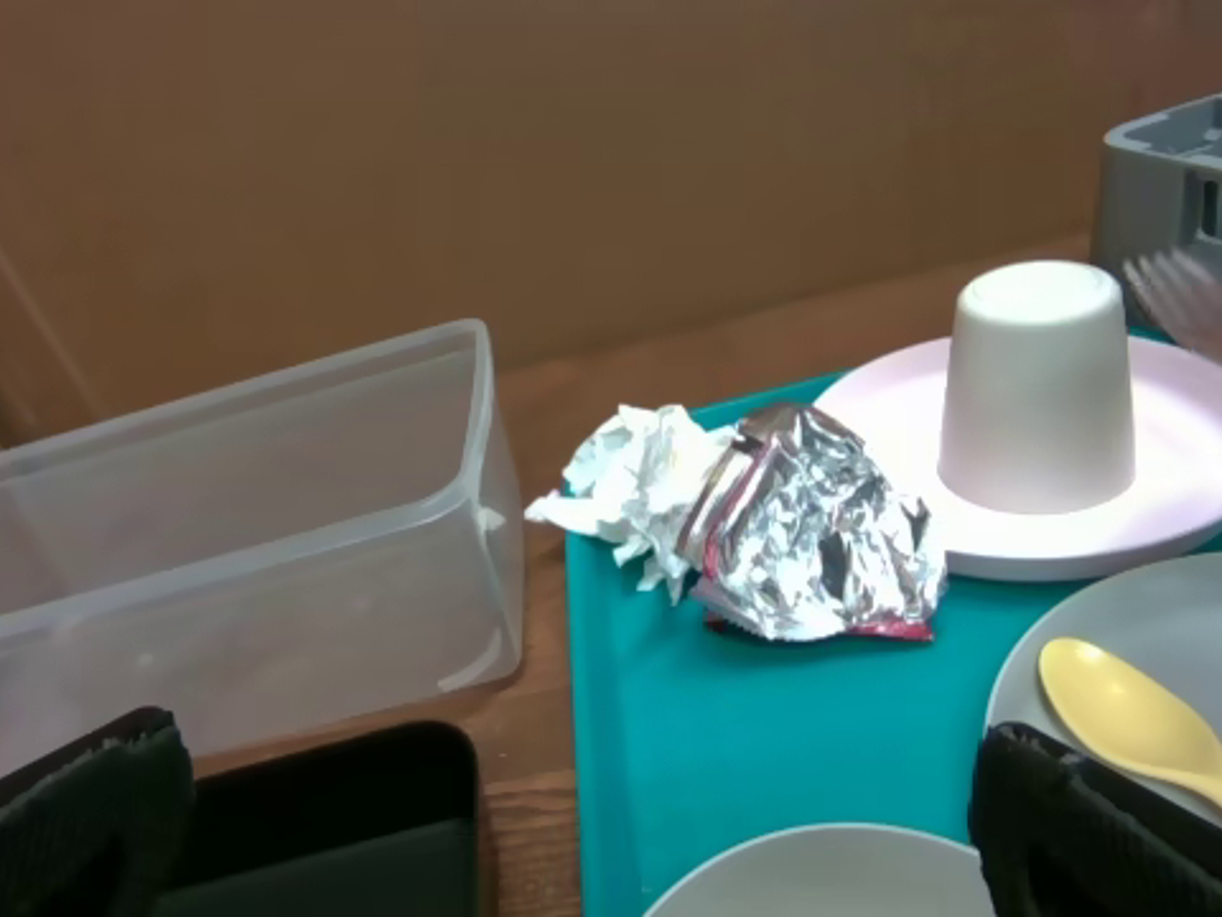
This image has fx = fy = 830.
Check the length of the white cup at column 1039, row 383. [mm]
It's about 101 millimeters long.
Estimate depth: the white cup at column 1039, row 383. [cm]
Around 31.1 centimeters.
